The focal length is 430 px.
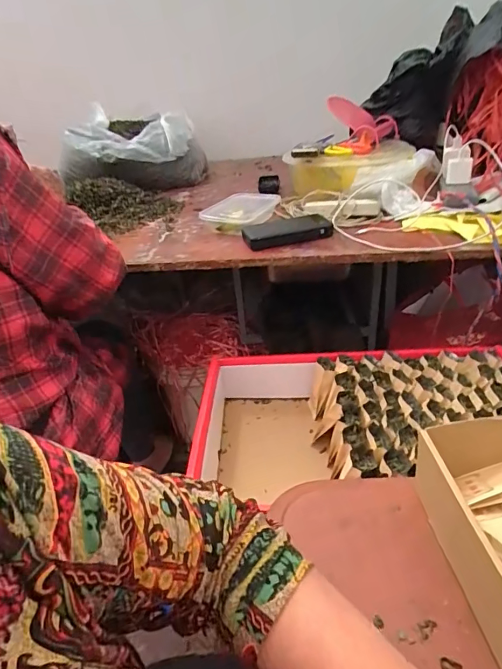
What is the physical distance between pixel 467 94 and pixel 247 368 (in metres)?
0.690

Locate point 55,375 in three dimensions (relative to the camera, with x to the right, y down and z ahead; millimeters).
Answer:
(-288, 60, 632)

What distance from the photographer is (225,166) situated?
4.201 feet

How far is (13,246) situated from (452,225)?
0.668 meters

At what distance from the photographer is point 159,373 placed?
1.126 metres

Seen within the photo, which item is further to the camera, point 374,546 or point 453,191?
point 453,191

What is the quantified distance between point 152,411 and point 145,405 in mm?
26

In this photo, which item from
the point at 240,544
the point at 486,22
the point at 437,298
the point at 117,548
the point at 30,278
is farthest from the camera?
the point at 437,298

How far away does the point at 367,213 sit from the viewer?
0.812 metres

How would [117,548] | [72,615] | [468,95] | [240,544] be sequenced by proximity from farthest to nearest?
[468,95] > [240,544] > [117,548] > [72,615]

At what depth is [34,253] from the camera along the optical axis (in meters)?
0.542

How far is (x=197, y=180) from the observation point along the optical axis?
1.154m

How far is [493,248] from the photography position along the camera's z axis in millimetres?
665

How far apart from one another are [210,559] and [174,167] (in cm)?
101.5

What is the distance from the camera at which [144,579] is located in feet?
0.750

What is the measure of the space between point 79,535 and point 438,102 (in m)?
1.029

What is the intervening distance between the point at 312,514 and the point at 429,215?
0.582 metres

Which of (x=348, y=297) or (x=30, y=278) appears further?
(x=348, y=297)

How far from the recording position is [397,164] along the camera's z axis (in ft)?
2.717

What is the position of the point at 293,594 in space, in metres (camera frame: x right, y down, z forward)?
(0.026, 0.162, 0.266)

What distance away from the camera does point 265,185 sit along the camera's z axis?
106.0cm

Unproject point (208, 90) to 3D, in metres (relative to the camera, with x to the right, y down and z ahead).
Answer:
(-0.095, -0.543, 0.955)

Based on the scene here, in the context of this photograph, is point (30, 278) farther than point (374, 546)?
Yes
